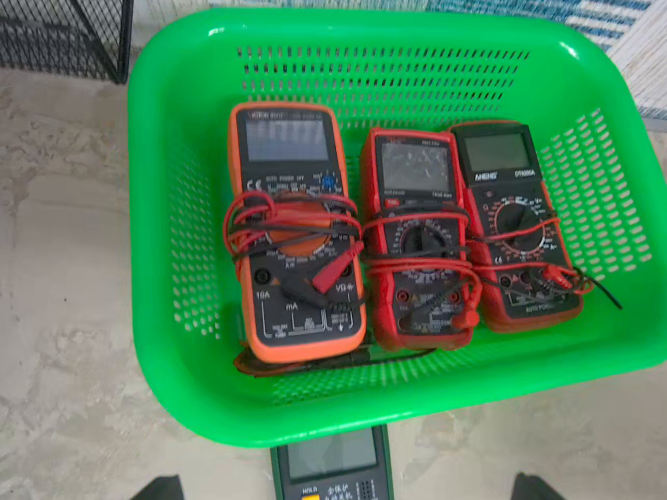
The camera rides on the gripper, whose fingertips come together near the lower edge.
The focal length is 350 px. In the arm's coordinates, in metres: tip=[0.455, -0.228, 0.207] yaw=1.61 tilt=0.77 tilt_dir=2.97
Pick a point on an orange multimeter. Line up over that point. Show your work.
Orange multimeter: at (290, 222)
Going straight down, the gripper lands at: (307, 440)
Offset right in the image ≈ -0.020 m
Offset up in the image ≈ 0.126 m
Image right, in the arm's axes = (cos(yaw), sin(yaw)) = (cos(1.61), sin(1.61)) = (-0.039, 0.999)
Image up, in the arm's axes = (-sin(yaw), cos(yaw)) = (-0.999, -0.039)
Move = offset right · image right + offset up · image up = -0.020 · (-0.039, 0.999) + 0.126 · (-0.999, -0.039) = (-0.125, -0.025) m
New position = tip + move = (0.455, -0.228) + (-0.125, -0.025) = (0.330, -0.253) m
Distance to move = √((-0.125)² + (-0.025)²) = 0.127 m
Lined up to begin with (within 0.02 m)? 0.127 ≥ 0.02, so no
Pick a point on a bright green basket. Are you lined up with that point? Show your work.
Bright green basket: at (428, 72)
Going straight down, the gripper lands at: (307, 440)
Offset right in the image ≈ 0.085 m
Offset up in the image ≈ 0.268 m
Image right, in the arm's axes = (cos(yaw), sin(yaw)) = (cos(1.61), sin(1.61)) = (-0.039, 0.999)
Image up, in the arm's axes = (-sin(yaw), cos(yaw)) = (-0.999, -0.039)
Move = offset right · image right + offset up · image up = 0.085 · (-0.039, 0.999) + 0.268 · (-0.999, -0.039) = (-0.271, 0.074) m
New position = tip + move = (0.455, -0.228) + (-0.271, 0.074) = (0.184, -0.154) m
Distance to move = √((-0.271)² + 0.074²) = 0.281 m
Lined up (within 0.02 m)? 0.281 ≥ 0.02, so no
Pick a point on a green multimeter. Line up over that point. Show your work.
Green multimeter: at (331, 474)
Going straight down, the gripper lands at: (307, 440)
Offset right in the image ≈ 0.017 m
Offset up in the image ≈ -0.021 m
Image right, in the arm's axes = (cos(yaw), sin(yaw)) = (cos(1.61), sin(1.61)) = (-0.039, 0.999)
Image up, in the arm's axes = (-sin(yaw), cos(yaw)) = (-0.999, -0.039)
Move = offset right · image right + offset up · image up = 0.017 · (-0.039, 0.999) + (-0.021) · (-0.999, -0.039) = (0.020, 0.018) m
New position = tip + move = (0.455, -0.228) + (0.020, 0.018) = (0.475, -0.210) m
Distance to move = √(0.020² + 0.018²) = 0.027 m
Lined up to begin with (within 0.02 m)? 0.027 ≥ 0.02, so no
